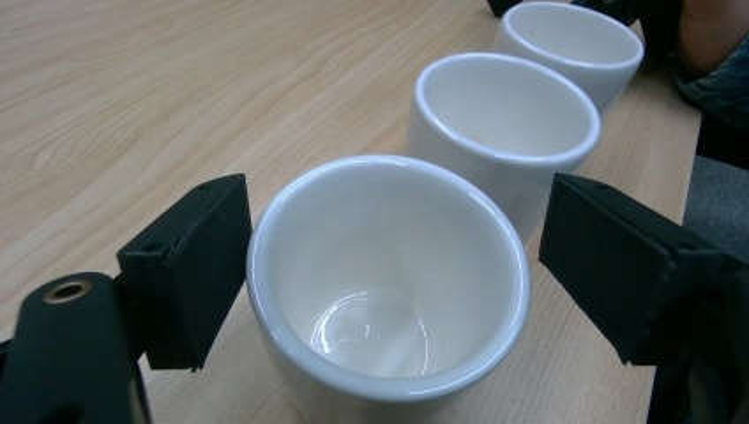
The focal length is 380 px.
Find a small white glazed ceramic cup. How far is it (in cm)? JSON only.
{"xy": [389, 287], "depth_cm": 14.3}
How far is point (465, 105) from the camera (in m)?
0.16
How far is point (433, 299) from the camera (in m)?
0.13
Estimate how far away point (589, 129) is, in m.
0.12
